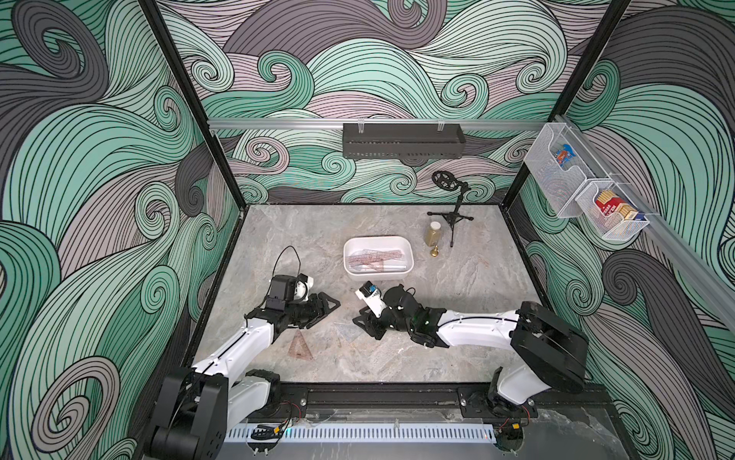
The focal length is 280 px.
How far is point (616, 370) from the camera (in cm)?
74.2
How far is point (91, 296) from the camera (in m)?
0.577
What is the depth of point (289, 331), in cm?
87.8
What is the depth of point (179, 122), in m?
0.860
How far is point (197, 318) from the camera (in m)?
0.949
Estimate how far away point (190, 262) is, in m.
0.914
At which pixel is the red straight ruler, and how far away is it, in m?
(367, 256), 1.046 m
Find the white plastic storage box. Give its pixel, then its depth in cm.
(373, 258), 103.9 cm
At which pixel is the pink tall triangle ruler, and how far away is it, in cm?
(377, 266), 102.6 cm
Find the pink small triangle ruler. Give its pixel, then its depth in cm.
(299, 349), 84.3 cm
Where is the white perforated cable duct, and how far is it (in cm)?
(464, 430), 71.1 cm
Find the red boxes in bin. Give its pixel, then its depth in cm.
(610, 205), 67.1 cm
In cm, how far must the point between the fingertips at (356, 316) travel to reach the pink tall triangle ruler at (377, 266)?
24.6
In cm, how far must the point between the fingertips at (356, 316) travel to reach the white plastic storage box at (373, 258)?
26.7
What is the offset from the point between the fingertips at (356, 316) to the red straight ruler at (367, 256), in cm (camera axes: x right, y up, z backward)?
3.7, 15.2, -22.1
